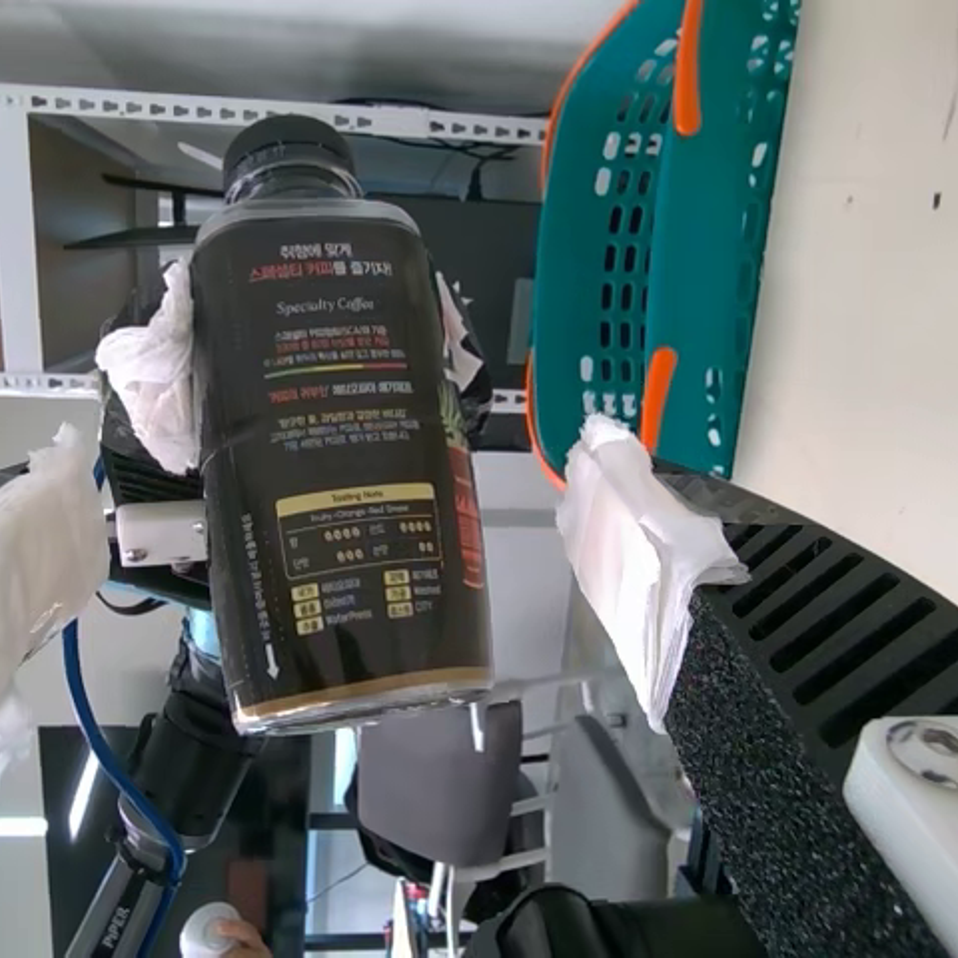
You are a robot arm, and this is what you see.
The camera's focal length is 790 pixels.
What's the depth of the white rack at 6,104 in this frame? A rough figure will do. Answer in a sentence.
The estimated depth of the white rack at 6,104 from the camera is 98 cm.
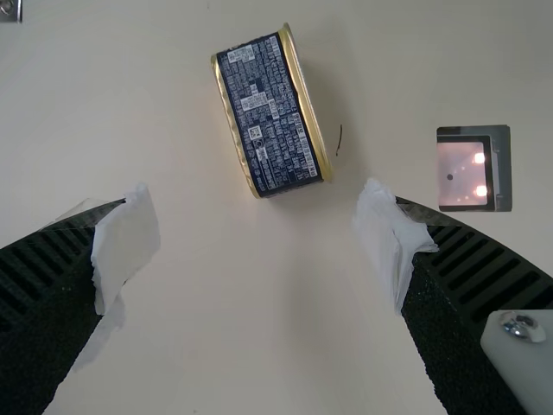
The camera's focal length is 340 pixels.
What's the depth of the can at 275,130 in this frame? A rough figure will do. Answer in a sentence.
The estimated depth of the can at 275,130 from the camera is 20 cm.
